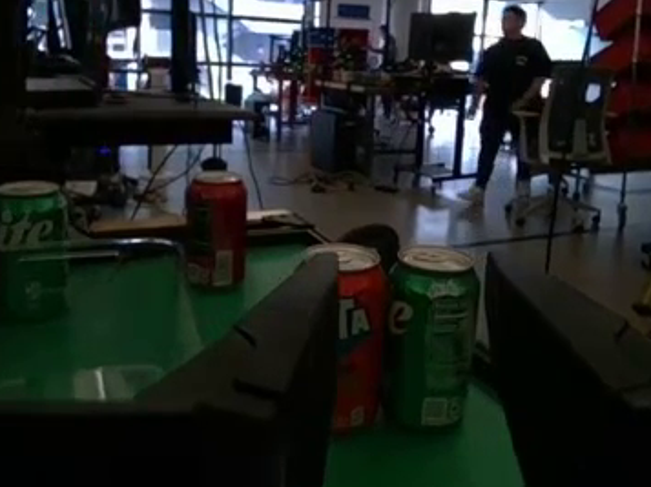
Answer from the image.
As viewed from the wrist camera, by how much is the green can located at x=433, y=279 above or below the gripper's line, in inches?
down: 5.9

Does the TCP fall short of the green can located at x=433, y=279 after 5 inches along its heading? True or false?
true

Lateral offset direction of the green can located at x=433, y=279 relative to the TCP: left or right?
right

